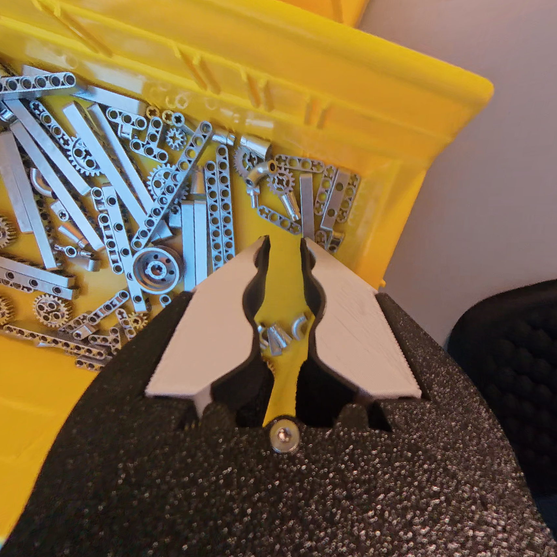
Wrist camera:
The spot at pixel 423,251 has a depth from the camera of 6.9 inches.
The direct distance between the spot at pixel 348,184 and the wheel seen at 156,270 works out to 5.4 inches.
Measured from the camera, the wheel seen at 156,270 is 7.0 inches away.
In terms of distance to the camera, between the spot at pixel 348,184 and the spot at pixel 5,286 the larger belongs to the spot at pixel 5,286.
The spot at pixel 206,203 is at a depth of 6.5 inches.
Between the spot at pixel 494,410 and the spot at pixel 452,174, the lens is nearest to the spot at pixel 452,174.
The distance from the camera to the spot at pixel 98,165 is 6.5 inches.
